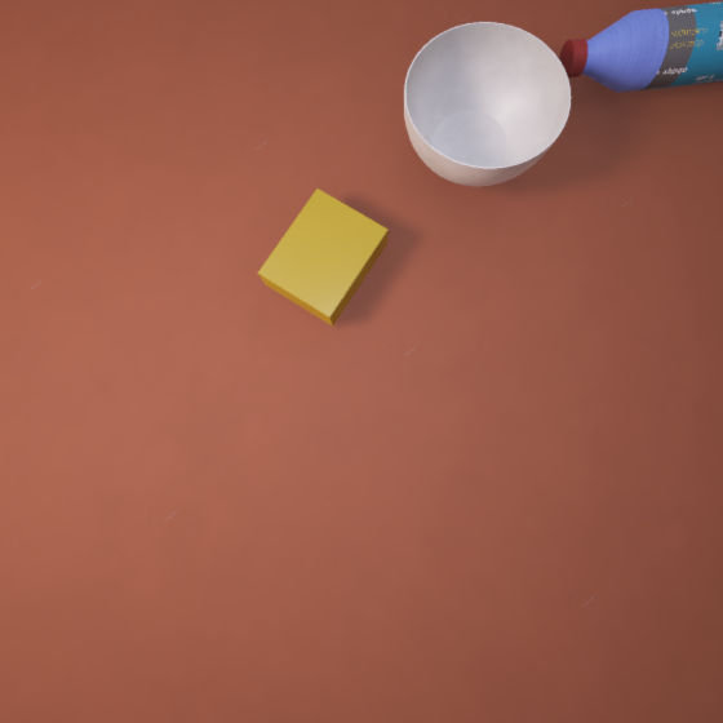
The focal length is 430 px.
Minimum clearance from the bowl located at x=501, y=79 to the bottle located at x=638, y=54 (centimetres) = 3.9 centimetres
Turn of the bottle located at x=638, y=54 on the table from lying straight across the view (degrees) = 6°
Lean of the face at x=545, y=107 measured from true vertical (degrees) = 22°
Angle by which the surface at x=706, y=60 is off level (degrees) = 64°
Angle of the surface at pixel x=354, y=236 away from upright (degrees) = 90°
